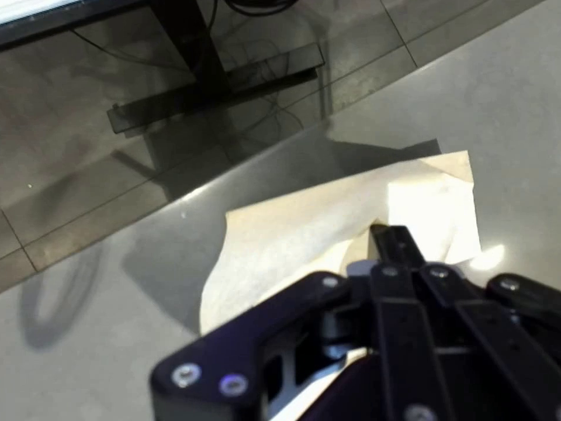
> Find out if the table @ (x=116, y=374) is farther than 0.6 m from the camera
No.
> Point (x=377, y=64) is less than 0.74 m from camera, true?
No.
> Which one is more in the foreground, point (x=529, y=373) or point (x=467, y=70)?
Point (x=529, y=373).
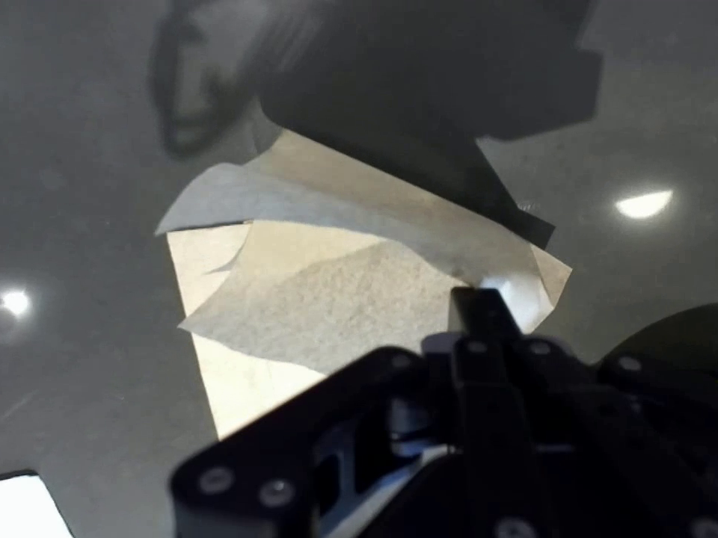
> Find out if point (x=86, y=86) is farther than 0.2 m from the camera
Yes.
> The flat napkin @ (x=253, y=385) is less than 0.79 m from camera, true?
Yes.
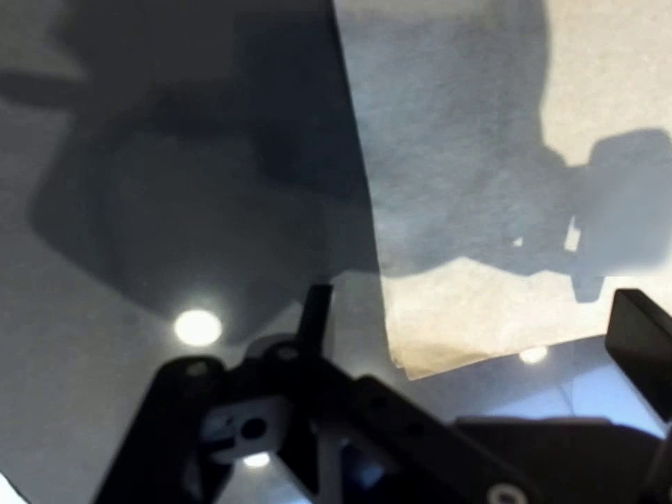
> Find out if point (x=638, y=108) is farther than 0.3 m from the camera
No.
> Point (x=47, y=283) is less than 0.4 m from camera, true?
Yes.
